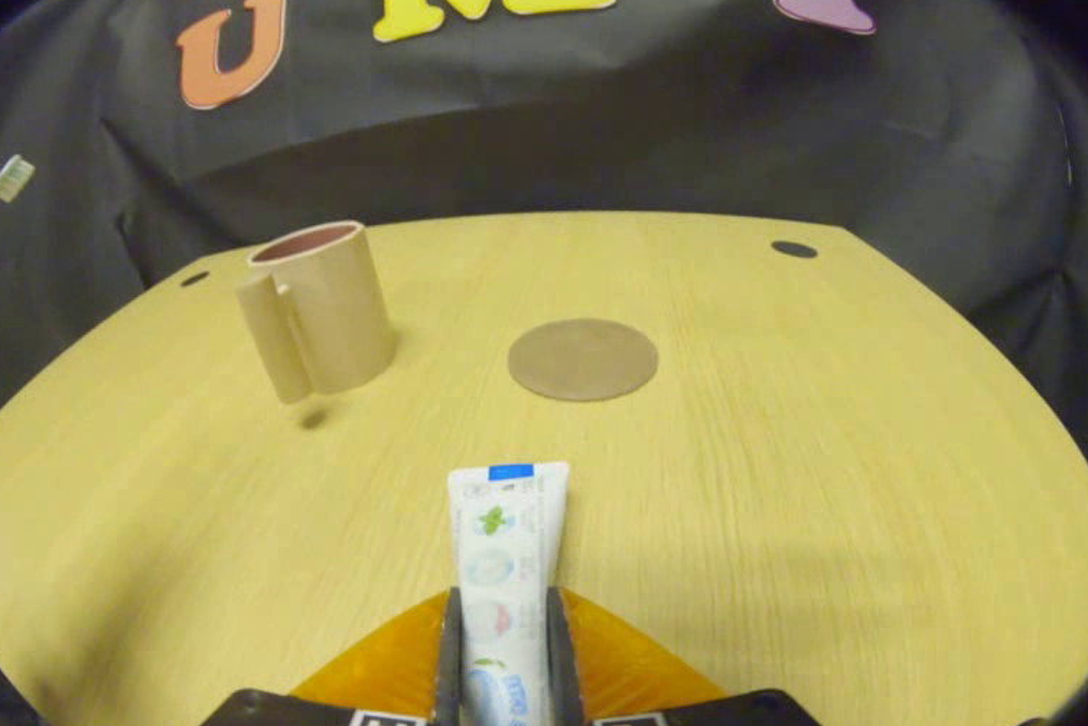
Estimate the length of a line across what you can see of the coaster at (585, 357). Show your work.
Real span ≈ 9.3 cm
Opposite edges: (507, 360), (658, 360)
Span in pixels = 658 - 507 = 151 px
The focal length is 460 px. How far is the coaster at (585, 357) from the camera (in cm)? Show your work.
Depth = focal length * real span / span in pixels = 460 * 9.3 / 151 = 28.3 cm
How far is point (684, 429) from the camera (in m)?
0.221
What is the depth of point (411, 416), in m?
0.256
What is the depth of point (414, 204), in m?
0.636
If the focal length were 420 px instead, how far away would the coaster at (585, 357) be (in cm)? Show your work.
Depth = focal length * real span / span in pixels = 420 * 9.3 / 151 = 25.9 cm
